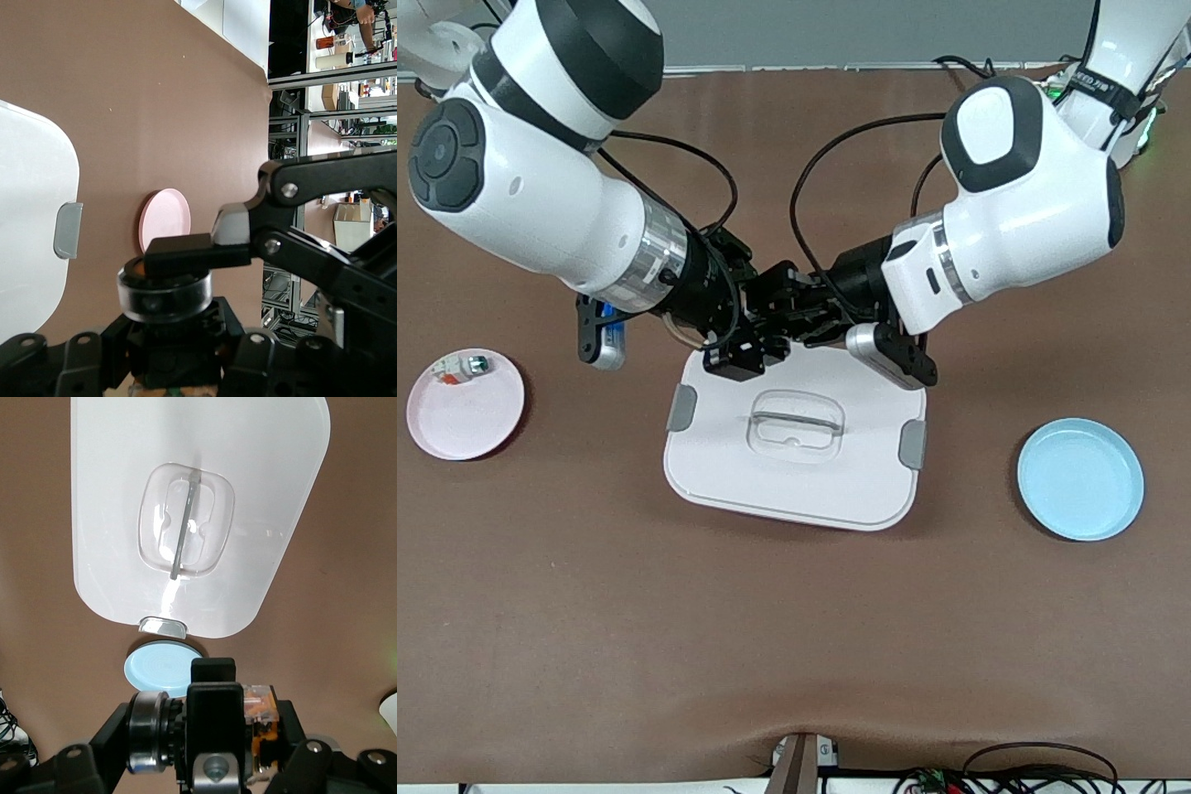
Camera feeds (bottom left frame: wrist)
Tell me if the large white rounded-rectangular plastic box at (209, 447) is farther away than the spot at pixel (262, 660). no
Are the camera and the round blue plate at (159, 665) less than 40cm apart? no
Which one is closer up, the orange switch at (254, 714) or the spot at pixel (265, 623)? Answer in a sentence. The nearer to the camera, of the orange switch at (254, 714) and the spot at pixel (265, 623), is the orange switch at (254, 714).
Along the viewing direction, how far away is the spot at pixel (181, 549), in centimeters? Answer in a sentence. From where the picture was taken, the spot at pixel (181, 549) is about 35.9cm away.
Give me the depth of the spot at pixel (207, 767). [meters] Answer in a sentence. Along the camera's viewing axis, the spot at pixel (207, 767) is 0.118m out.
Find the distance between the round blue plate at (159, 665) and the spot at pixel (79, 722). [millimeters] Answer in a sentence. As the crow flies, the round blue plate at (159, 665) to the spot at pixel (79, 722) is 340mm.
